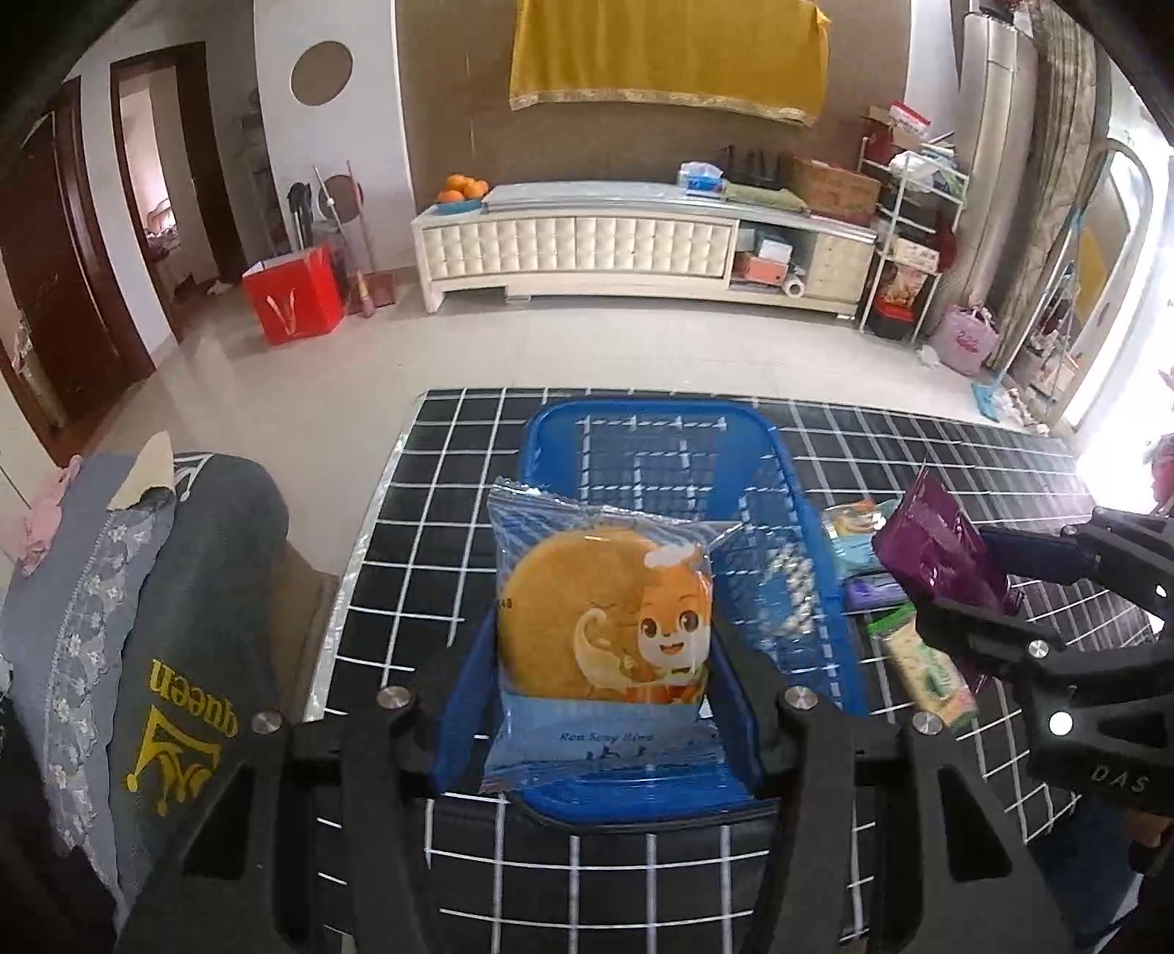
The cartoon squirrel at (605,610) — how wide is it in reality, in cm? Number only. Answer: 4.8
Would you say the white grid at (715,866) or the blue plastic basket at (674,459) is farther from the camera? Answer: blue plastic basket
Let me know the depth of the cartoon squirrel at (605,610). In cm, please. Number only. Answer: 9.5
